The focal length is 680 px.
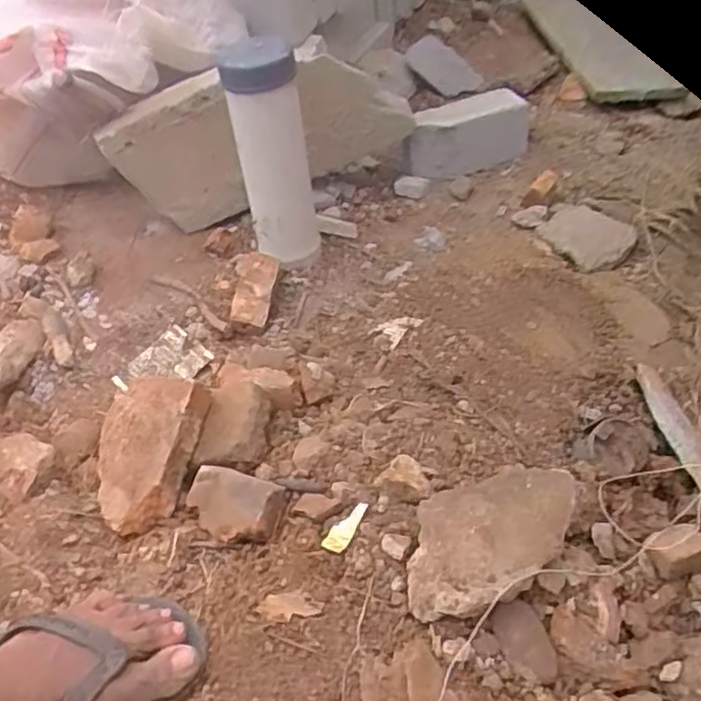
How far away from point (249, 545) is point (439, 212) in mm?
586

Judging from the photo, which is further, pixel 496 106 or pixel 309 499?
pixel 496 106

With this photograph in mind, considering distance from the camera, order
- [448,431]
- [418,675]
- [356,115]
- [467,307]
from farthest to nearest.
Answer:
1. [356,115]
2. [467,307]
3. [448,431]
4. [418,675]

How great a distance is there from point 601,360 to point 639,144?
0.468 metres

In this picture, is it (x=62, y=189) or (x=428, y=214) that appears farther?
(x=62, y=189)

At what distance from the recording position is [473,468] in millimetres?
635

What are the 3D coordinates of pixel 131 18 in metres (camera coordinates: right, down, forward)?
(-0.317, -0.479, 0.988)

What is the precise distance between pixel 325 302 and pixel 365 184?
0.265 meters

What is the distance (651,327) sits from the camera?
81.8cm

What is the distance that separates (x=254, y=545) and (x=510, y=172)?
700 millimetres

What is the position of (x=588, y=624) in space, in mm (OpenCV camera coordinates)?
(192, 221, 553)

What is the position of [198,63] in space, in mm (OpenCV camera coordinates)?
(-213, -402, 957)

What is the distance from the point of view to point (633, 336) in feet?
2.663

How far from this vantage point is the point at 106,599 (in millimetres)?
566

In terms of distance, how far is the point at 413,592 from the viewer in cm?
55.6

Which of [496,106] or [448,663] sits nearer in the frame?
[448,663]

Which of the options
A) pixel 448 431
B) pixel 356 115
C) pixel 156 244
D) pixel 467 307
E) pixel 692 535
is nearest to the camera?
pixel 692 535

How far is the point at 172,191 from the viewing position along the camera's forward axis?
102.8cm

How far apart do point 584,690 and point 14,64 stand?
100.8cm

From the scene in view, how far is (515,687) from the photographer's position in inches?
20.88

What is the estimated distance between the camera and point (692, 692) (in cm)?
53.2

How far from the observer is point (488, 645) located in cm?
54.4

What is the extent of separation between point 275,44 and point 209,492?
51.0 centimetres
